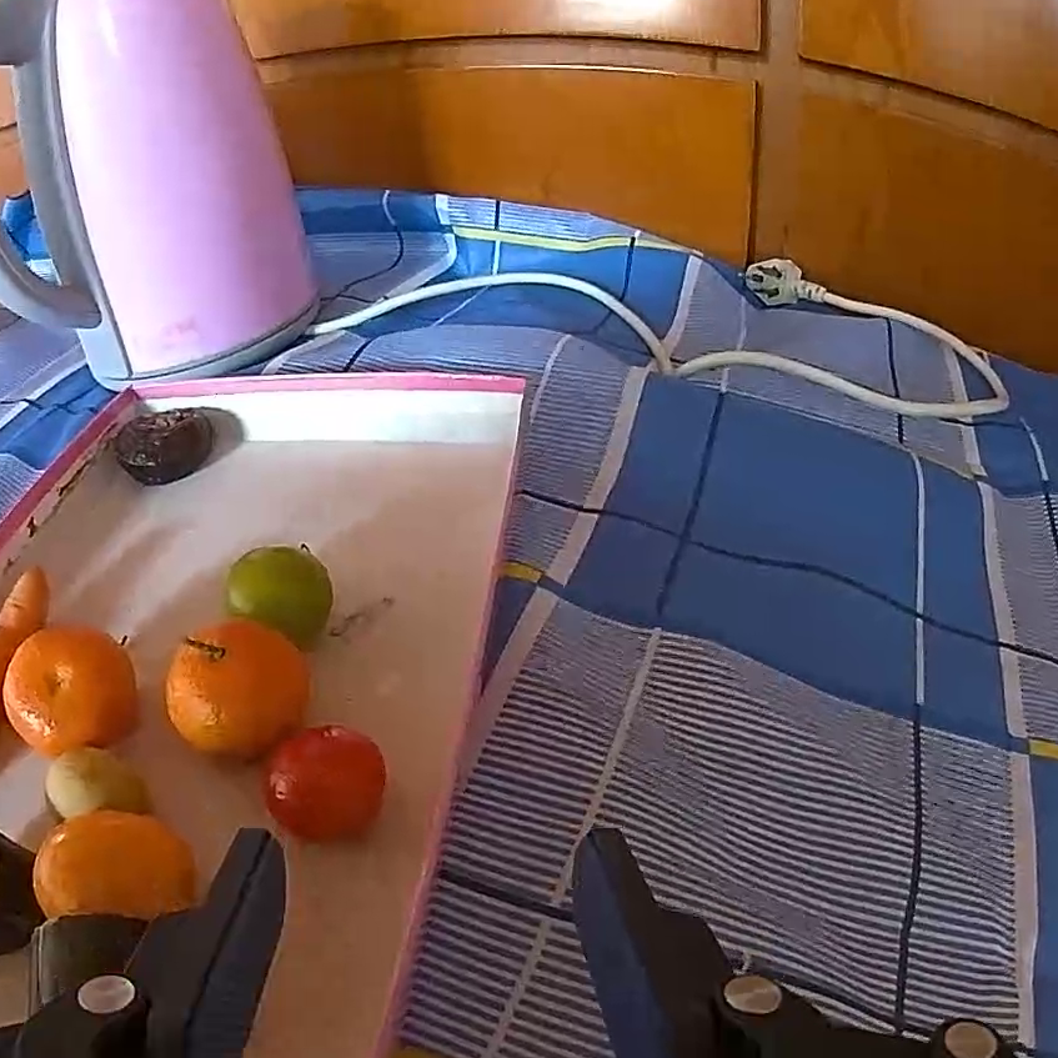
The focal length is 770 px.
Q: Drawing a vertical line through the red tomato at 329,775, how many of the orange at 71,685 and the red tomato at 329,775 lie strictly to its right in the picture: one or none? Format: JSON
A: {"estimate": "none"}
Q: Suppose the robot spins its wrist half a turn around the camera's viewing axis. Would the orange at 71,685 then appear left or right of the red tomato at 329,775? Format: JSON
A: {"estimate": "right"}
